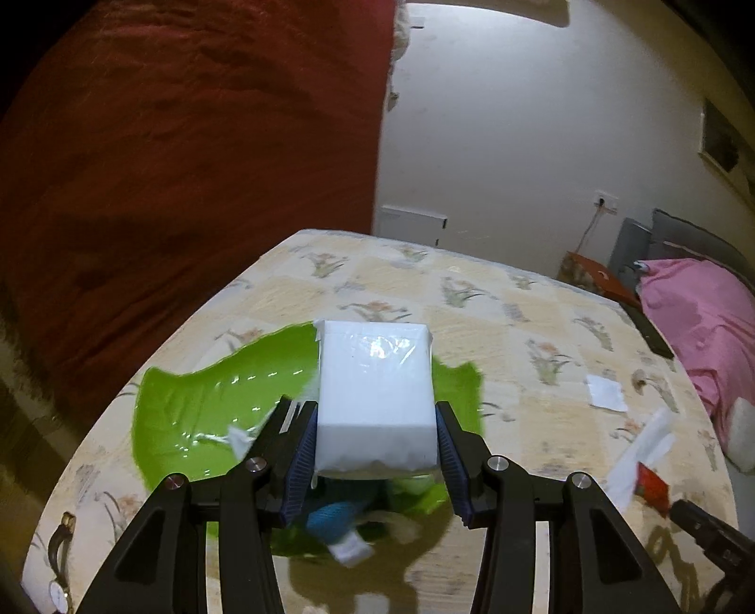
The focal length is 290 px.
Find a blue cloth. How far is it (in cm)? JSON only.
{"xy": [333, 517], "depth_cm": 10.1}
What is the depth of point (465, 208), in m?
1.566
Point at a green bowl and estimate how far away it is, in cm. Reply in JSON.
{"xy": [203, 406], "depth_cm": 19.2}
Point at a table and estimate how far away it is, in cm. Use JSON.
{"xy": [533, 326], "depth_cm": 34.1}
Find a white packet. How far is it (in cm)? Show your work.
Position in the image: (375, 397)
Endpoints: (317, 399), (434, 402)
Size in the image = √((434 − 317)² + (402 − 399)²) = 117 px
Actual size ≈ 4.7 cm
Distance = focal length × actual size ÷ size in the image = 290 × 4.7 ÷ 117 = 11.6 cm
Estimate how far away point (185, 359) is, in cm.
24.3
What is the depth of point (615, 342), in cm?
33.9
